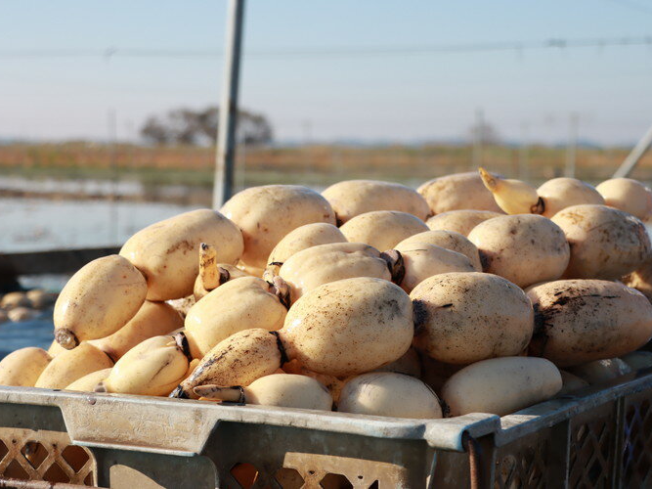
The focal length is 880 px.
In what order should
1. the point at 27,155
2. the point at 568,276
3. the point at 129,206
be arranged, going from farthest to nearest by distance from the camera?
the point at 27,155, the point at 129,206, the point at 568,276

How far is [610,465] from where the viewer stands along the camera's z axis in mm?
2309

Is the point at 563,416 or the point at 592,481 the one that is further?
the point at 592,481

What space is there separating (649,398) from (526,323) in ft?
1.40

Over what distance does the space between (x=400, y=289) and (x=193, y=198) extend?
23693 millimetres

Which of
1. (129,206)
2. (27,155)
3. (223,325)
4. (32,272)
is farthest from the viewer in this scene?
(27,155)

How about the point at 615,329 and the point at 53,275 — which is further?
the point at 53,275

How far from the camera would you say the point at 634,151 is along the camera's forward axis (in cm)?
1102

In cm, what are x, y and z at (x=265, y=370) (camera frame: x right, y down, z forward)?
(-15, 32, 222)

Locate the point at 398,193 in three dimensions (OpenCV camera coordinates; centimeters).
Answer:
(28, -20, 342)

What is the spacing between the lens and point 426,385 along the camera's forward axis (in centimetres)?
224

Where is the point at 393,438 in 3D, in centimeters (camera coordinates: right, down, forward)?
(13, 38, 173)

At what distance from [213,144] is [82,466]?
55905 mm

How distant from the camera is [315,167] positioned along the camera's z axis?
46482 millimetres

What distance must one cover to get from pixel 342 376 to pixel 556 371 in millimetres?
575

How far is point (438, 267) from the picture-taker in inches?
102

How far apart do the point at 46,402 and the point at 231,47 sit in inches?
206

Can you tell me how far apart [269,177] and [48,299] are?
2838 centimetres

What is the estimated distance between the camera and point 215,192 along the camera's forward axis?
6.99 metres

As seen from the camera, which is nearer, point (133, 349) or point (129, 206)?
point (133, 349)

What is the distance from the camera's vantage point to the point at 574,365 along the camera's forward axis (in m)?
2.68

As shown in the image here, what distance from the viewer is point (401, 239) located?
2973mm

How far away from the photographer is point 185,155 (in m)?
47.7
